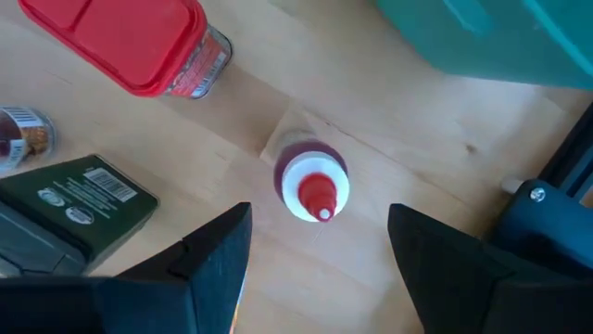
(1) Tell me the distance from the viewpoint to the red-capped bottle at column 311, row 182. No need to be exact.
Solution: The depth at the red-capped bottle at column 311, row 182 is 5 inches.
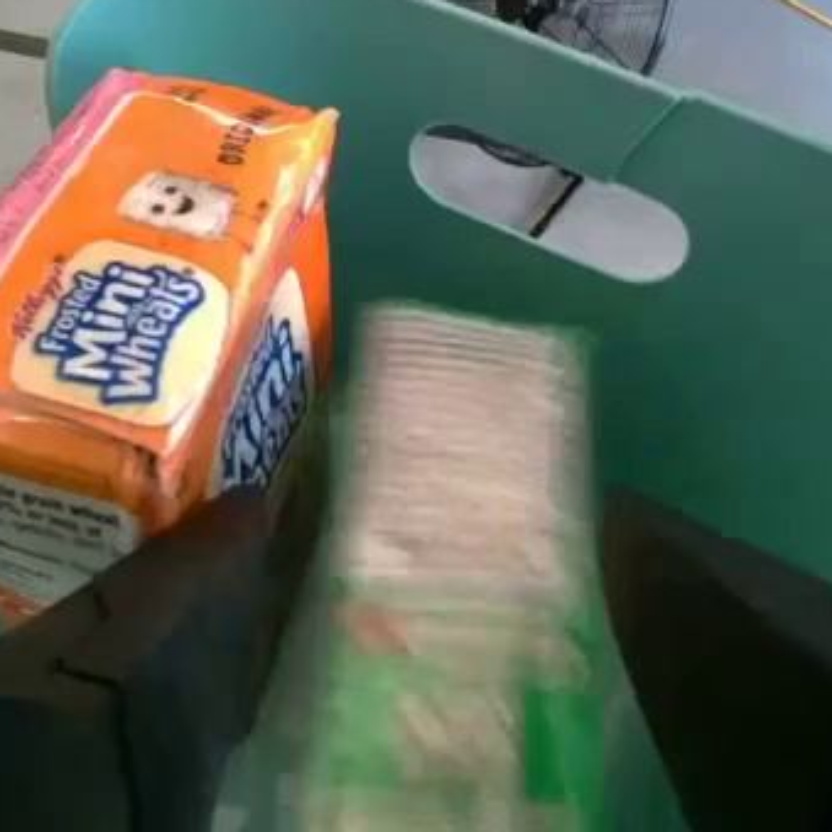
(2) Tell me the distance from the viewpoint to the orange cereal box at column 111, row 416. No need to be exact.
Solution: The depth at the orange cereal box at column 111, row 416 is 3 inches.
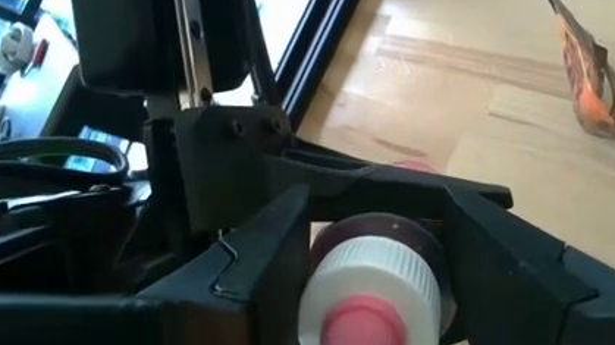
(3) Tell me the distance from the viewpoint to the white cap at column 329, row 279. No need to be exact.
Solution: The depth at the white cap at column 329, row 279 is 3 inches.
